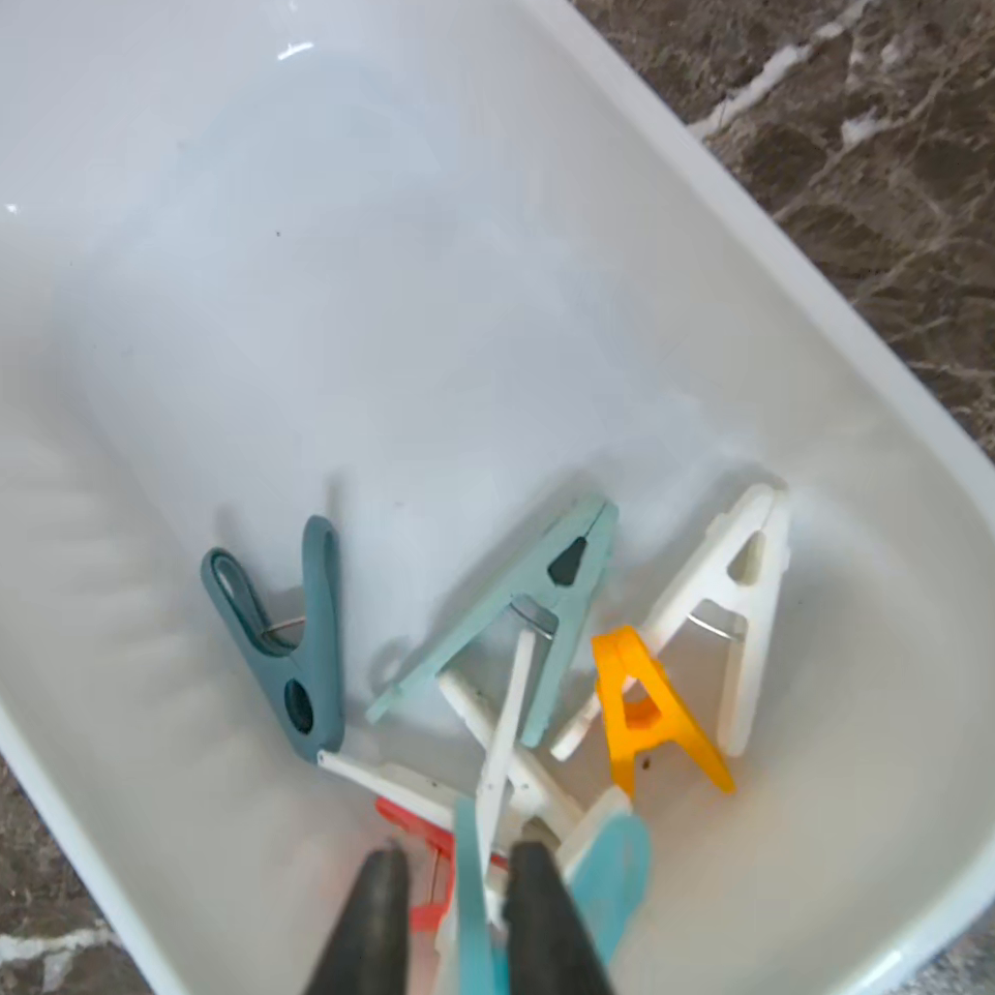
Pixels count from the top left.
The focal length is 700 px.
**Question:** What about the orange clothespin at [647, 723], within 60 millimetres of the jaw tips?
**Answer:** No

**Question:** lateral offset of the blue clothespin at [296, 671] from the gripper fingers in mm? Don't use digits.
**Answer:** Forty-one millimetres left

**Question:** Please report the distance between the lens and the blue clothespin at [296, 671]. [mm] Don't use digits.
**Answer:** One hundred seventy-six millimetres

